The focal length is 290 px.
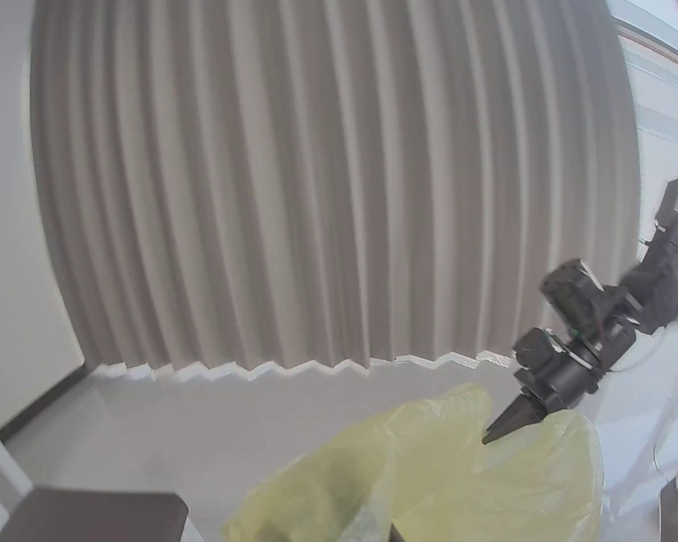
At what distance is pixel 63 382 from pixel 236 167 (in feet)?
5.52

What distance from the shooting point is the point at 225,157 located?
1285 millimetres

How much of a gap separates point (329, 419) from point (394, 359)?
0.55 metres

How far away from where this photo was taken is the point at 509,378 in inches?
49.58

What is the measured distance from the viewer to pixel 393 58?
1172mm

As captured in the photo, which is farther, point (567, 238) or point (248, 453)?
point (567, 238)

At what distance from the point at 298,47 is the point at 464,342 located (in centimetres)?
160.3

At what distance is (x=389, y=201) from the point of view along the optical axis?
1.29m

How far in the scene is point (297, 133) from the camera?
4.037ft

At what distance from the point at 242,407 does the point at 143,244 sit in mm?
965

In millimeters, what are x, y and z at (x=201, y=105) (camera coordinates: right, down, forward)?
(-599, -766, 1177)

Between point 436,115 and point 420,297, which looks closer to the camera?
point 436,115

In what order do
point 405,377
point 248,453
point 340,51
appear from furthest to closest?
point 405,377 → point 340,51 → point 248,453

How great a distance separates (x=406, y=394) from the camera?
1.23 m

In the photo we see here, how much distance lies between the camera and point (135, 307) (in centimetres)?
142.1

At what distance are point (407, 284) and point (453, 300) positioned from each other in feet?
0.79

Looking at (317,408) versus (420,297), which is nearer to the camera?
(317,408)

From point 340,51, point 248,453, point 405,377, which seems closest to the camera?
point 248,453

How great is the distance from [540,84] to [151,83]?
1.80 meters

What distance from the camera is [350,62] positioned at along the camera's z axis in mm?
1174

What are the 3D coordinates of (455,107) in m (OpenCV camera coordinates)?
(0.521, -0.740, 1.214)

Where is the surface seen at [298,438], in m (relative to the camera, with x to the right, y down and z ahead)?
(-0.149, 0.638, 1.008)

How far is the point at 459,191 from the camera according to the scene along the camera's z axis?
1.29 m
